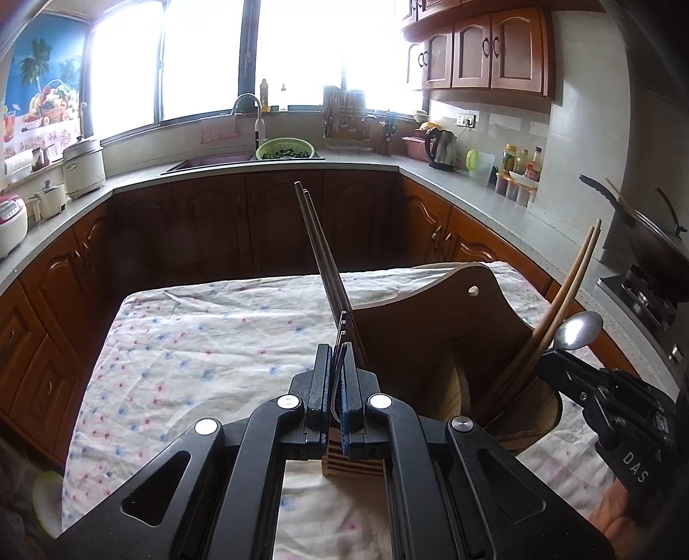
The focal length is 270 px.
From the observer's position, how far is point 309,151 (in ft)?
4.22

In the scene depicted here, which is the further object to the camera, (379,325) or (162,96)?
(162,96)

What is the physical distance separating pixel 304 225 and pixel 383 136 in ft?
2.46

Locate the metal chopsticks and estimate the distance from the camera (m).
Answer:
(319, 246), 0.149 m

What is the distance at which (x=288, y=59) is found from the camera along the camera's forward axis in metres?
1.32

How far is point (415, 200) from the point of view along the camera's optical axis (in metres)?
1.06

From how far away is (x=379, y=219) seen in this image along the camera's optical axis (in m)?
1.30

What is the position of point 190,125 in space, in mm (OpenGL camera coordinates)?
(-886, 990, -1291)

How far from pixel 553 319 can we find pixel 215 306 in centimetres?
39.9

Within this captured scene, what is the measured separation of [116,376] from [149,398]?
6.9 cm

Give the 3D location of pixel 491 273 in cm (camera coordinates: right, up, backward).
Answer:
(9.1, 0.5, -13.2)

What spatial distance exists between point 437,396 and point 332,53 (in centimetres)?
204.5

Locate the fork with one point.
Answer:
(343, 321)

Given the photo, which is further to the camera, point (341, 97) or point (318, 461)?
point (341, 97)

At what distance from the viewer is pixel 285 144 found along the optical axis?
1.33 m

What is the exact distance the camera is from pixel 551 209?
67.0cm

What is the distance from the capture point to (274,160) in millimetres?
1110

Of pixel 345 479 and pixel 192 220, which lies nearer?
pixel 345 479

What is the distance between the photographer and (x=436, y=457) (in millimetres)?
63
